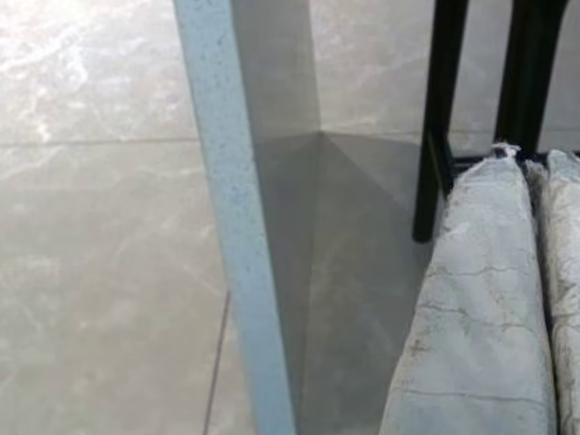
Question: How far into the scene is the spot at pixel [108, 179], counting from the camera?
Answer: 54.1 in.

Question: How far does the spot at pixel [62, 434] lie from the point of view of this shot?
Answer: 39.4 in.

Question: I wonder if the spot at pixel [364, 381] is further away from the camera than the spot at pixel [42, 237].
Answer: No.

